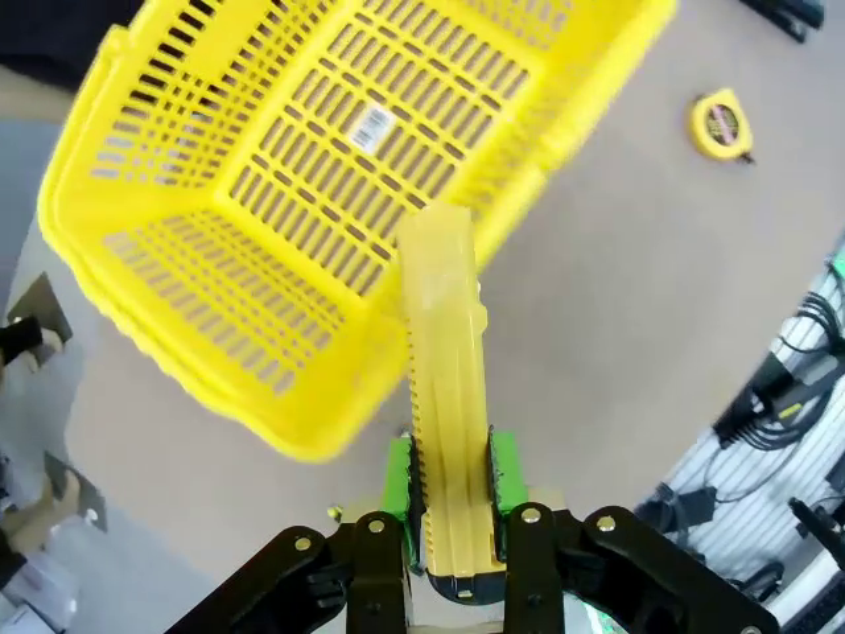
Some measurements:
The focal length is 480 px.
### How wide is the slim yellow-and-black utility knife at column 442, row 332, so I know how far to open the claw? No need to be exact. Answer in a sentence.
The slim yellow-and-black utility knife at column 442, row 332 measures 0.02 metres across.

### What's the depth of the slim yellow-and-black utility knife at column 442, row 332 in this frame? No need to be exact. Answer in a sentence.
The slim yellow-and-black utility knife at column 442, row 332 sits 0.13 metres from the camera.

